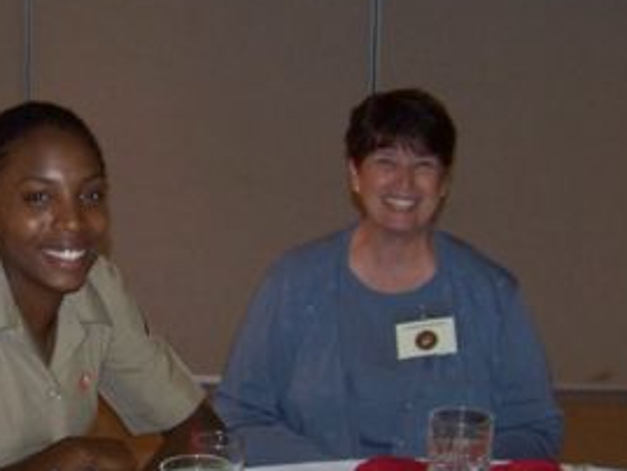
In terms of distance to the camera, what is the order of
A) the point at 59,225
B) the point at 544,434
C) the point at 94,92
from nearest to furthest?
the point at 59,225 < the point at 544,434 < the point at 94,92

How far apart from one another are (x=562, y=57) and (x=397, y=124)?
3.32m

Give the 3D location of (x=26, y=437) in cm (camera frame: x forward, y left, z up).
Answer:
(232, 50, -35)

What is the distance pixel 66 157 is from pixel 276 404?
91 centimetres

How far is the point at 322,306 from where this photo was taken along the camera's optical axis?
295 centimetres

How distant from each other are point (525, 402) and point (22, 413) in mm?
1097

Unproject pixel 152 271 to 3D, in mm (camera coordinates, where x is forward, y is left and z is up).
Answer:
(6109, 735, -164)

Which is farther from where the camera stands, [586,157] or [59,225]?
[586,157]

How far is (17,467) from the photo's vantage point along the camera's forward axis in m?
1.96

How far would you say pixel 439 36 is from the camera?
6.06m

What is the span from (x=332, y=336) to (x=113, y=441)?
35.0 inches

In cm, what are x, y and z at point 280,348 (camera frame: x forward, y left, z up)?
(294, 7, -25)

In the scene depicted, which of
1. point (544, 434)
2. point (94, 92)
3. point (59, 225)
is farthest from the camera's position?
point (94, 92)

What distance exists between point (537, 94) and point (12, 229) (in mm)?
4153

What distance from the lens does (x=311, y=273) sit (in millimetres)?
2966

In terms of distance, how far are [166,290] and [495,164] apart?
159 cm

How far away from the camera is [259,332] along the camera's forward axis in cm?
294

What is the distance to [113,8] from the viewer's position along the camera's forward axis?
5.94 meters

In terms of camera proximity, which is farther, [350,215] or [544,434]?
[350,215]

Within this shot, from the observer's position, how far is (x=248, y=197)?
6.09 metres

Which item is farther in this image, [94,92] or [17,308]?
[94,92]

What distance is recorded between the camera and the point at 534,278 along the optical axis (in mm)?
6209

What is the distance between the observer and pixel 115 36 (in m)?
5.96
